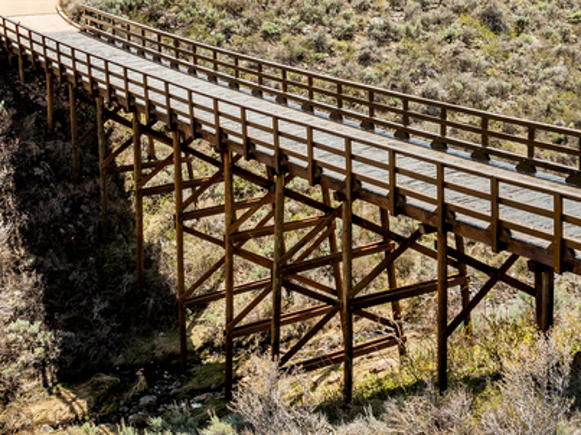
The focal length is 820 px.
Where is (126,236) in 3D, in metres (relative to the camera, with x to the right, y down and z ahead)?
(-4.37, 0.45, 23.39)

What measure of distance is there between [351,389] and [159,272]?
29.1 feet

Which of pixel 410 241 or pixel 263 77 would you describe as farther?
pixel 263 77

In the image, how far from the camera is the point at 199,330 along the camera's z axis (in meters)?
20.4

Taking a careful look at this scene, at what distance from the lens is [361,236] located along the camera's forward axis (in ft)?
70.4

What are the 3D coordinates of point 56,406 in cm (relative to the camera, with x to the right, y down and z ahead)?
(-467, 379, 1824)

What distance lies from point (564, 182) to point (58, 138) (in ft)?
56.1

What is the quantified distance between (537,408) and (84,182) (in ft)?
60.1

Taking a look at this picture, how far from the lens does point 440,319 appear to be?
39.7 ft

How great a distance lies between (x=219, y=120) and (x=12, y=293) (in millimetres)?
7954

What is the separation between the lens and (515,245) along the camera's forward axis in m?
10.7

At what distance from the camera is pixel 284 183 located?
48.6 feet

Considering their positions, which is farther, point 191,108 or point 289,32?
point 289,32

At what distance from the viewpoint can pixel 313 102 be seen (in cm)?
1906

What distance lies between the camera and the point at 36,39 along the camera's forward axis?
27.5 meters

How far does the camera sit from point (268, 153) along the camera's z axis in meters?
15.3

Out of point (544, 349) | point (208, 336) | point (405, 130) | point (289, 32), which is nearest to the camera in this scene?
point (544, 349)

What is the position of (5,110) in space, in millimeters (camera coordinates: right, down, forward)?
(-8892, -3477, 27192)

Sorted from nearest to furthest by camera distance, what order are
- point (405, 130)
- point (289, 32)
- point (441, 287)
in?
point (441, 287) → point (405, 130) → point (289, 32)

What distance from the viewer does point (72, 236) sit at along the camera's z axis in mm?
23438

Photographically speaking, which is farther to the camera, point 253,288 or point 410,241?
point 253,288

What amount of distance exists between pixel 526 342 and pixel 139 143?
1132 centimetres

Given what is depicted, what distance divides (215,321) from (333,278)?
310 centimetres
